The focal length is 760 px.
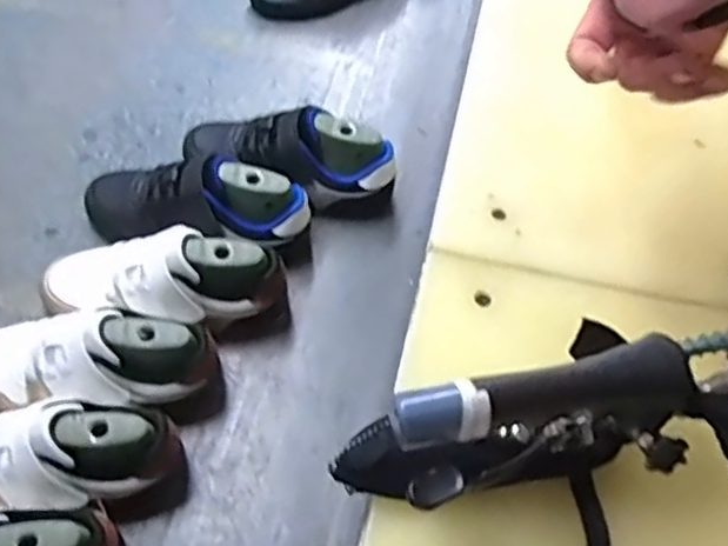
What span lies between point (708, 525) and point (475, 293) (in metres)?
0.21

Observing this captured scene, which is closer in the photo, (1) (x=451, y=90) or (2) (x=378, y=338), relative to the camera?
(2) (x=378, y=338)

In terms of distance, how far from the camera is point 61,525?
44.2 cm

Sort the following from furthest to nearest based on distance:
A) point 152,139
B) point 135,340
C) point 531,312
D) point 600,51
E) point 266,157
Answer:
point 152,139, point 266,157, point 531,312, point 135,340, point 600,51

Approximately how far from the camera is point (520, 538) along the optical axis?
0.46 meters

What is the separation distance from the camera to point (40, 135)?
68.5 centimetres

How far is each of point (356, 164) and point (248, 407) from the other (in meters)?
0.21

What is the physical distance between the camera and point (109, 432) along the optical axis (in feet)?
1.54

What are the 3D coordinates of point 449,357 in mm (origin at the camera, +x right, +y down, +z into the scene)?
(60, 59, 532)

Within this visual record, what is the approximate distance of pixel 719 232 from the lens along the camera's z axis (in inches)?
23.46

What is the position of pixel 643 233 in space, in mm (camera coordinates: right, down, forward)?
(215, -30, 594)

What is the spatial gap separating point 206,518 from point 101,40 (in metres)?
0.50

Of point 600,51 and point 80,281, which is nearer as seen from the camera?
point 600,51

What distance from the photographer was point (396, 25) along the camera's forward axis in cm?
80.5

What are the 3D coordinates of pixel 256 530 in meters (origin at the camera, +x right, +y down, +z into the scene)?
(-0.073, 0.175, 0.513)

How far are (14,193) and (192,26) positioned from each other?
0.27 metres

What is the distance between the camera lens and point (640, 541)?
46.2cm

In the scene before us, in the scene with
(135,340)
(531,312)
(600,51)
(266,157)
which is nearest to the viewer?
(600,51)

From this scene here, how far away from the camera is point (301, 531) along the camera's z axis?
1.675 feet

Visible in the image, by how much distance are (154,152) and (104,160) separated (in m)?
0.05

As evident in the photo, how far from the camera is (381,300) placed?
607 mm

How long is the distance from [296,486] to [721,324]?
322mm

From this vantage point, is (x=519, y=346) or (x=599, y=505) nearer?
(x=599, y=505)
